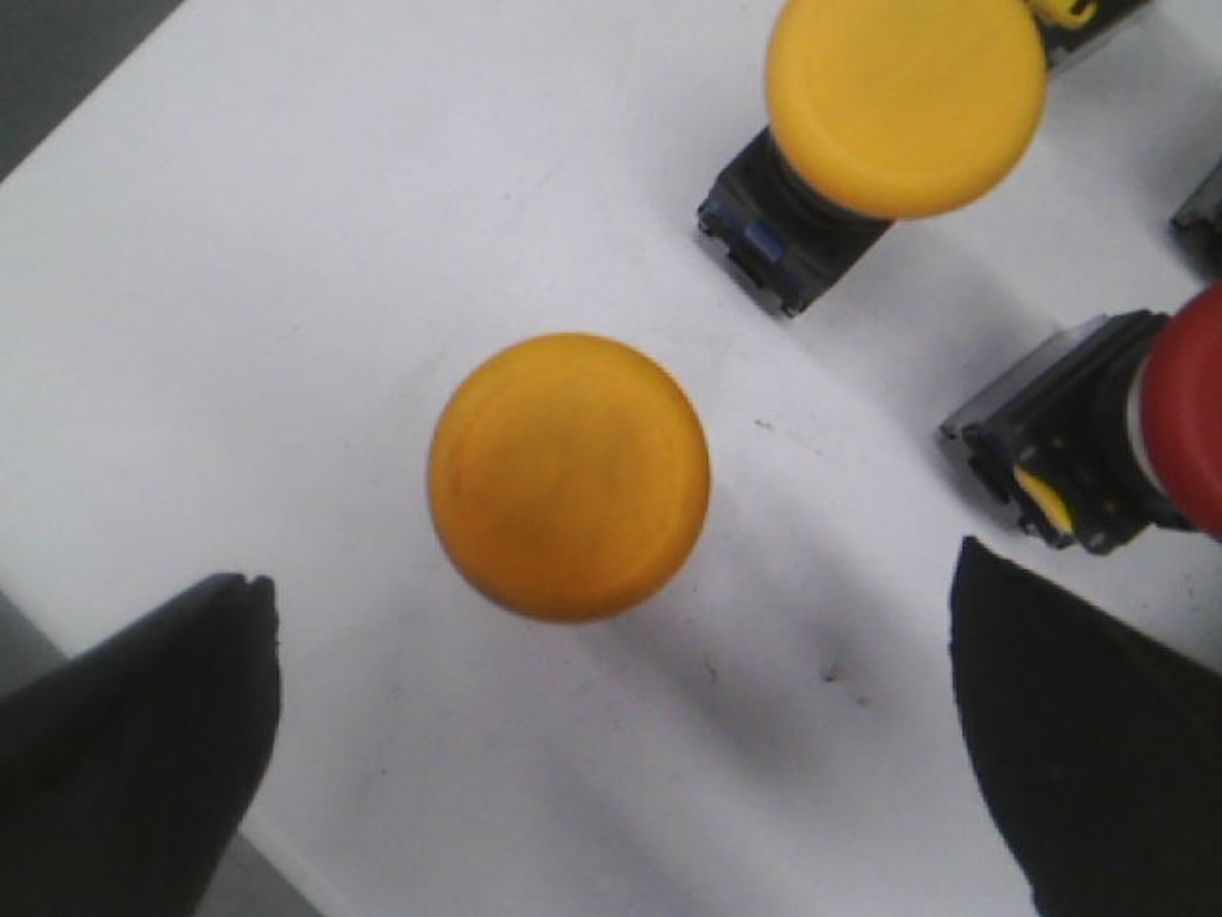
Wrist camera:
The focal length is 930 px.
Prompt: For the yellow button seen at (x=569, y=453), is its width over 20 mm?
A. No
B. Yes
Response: B

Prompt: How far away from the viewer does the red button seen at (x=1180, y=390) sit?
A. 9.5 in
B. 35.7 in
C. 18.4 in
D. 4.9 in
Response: D

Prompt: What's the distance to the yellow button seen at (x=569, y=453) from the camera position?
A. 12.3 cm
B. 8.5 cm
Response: A

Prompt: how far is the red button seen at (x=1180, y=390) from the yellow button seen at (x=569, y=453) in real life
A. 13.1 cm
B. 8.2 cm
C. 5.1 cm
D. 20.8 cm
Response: B

